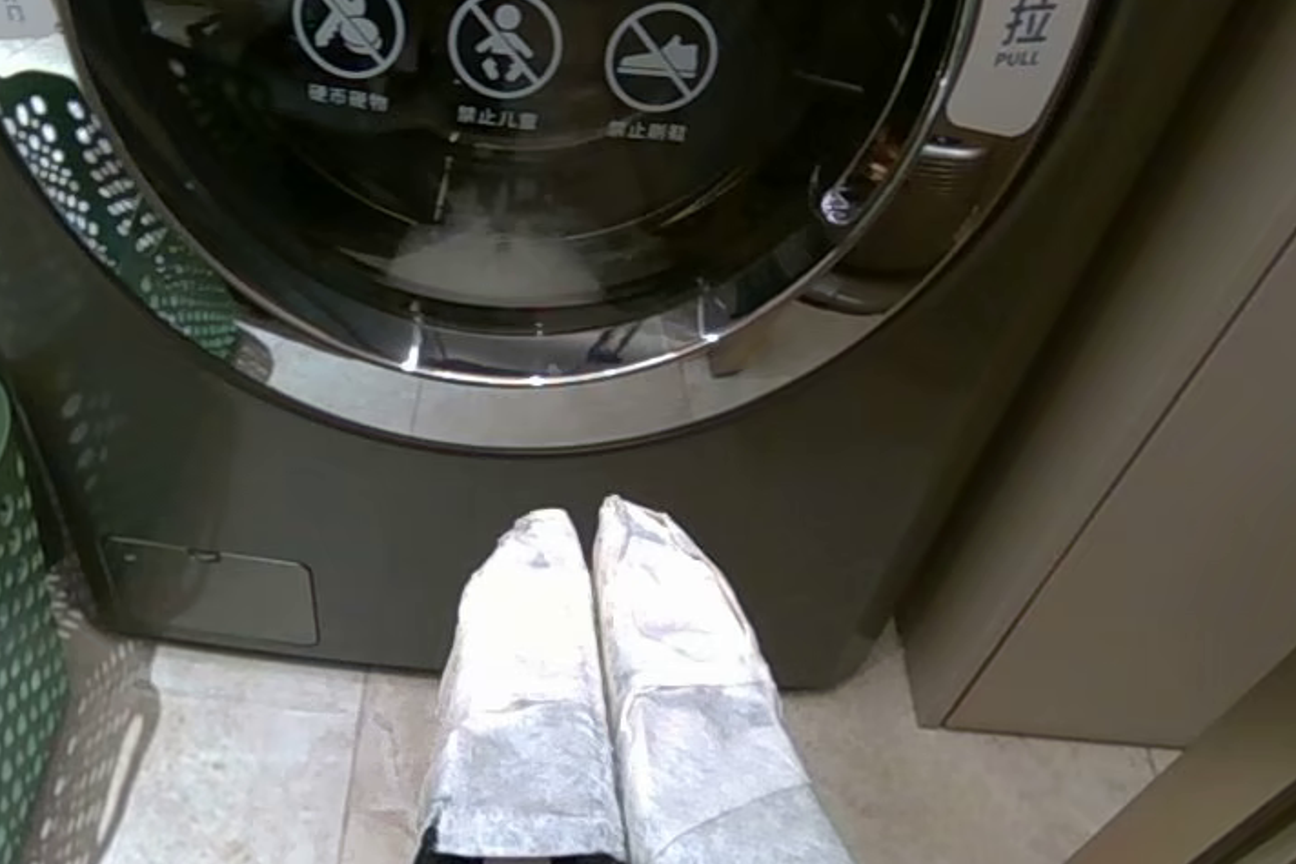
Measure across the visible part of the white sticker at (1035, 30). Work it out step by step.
Real span ≈ 4.6 cm
Endpoints: (980, 14), (1074, 42)
Span in pixels = sqrt((1074 - 980)^2 + (42 - 14)^2) = 98 px
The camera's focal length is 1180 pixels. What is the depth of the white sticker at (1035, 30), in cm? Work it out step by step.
Depth = focal length * real span / span in pixels = 1180 * 4.6 / 98 = 55.4 cm
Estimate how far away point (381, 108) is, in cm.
58.7
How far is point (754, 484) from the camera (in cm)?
78.1
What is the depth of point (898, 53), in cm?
55.2
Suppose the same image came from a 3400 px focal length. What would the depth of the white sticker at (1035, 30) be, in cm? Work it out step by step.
Depth = focal length * real span / span in pixels = 3400 * 4.6 / 98 = 159.6 cm
